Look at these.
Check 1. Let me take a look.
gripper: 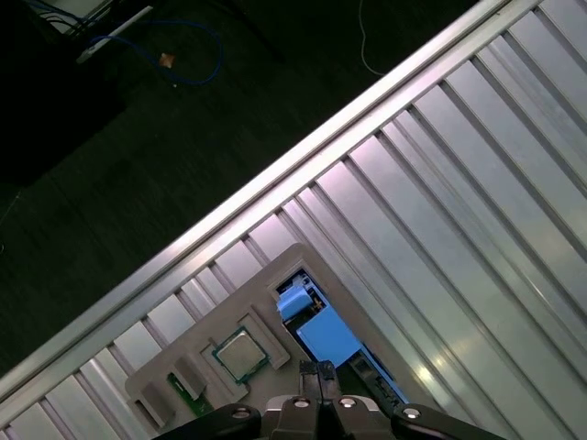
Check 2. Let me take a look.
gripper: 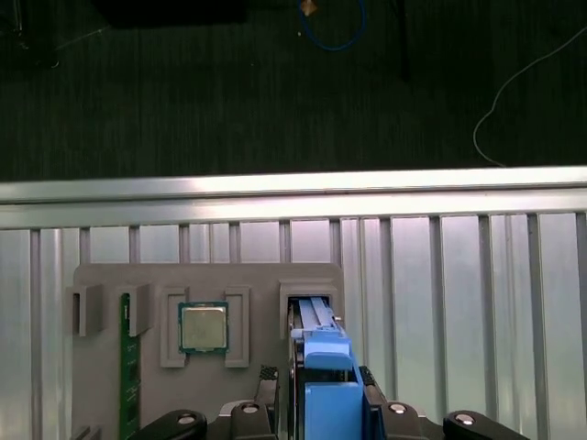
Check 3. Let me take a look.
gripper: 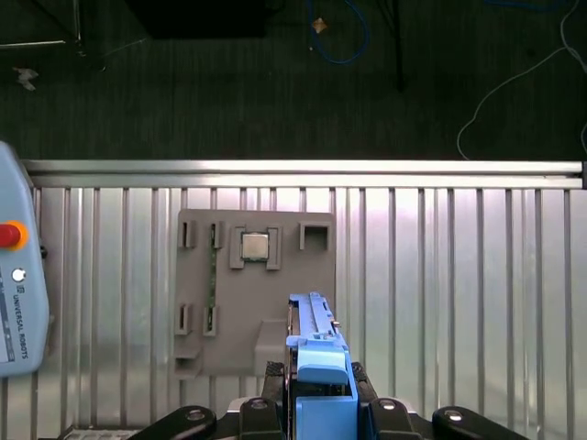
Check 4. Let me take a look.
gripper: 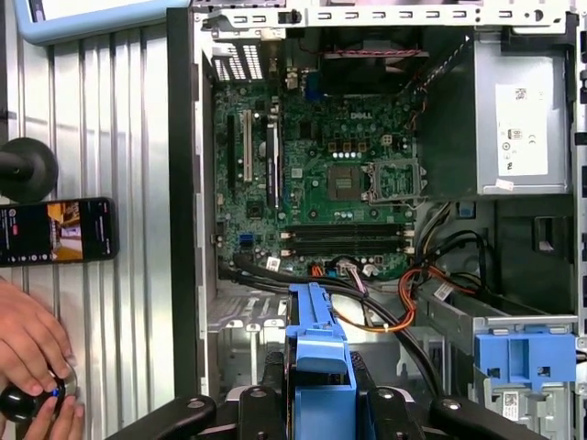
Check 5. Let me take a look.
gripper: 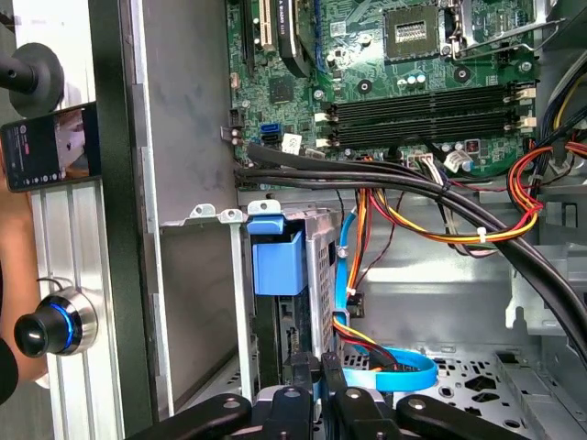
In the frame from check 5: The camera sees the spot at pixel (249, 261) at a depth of 19.3 centimetres.
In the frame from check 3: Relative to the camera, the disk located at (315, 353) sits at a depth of 12.9 centimetres.
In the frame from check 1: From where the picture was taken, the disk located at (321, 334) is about 17.8 centimetres away.
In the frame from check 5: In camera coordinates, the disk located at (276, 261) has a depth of 18.1 centimetres.
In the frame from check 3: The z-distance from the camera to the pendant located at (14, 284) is 44.2 centimetres.
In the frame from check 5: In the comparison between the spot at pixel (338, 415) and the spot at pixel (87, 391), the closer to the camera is the spot at pixel (338, 415).
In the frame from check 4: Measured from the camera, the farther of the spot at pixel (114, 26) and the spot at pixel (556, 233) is the spot at pixel (114, 26).
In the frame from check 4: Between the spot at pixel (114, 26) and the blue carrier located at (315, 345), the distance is 47.3 centimetres.
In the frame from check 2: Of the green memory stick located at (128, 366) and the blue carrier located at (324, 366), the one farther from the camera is the green memory stick.
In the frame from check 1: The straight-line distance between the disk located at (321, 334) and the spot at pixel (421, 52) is 29.4 centimetres.
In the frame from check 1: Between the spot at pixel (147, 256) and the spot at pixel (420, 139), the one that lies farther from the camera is the spot at pixel (147, 256).
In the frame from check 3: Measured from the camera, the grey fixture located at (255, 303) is 47.4 centimetres away.
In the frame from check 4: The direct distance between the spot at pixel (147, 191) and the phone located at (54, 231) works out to 12.5 centimetres.
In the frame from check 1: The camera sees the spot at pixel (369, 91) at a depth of 34.1 centimetres.
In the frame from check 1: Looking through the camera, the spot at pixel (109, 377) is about 32.7 centimetres away.
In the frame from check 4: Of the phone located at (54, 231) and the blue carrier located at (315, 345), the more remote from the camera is the phone.
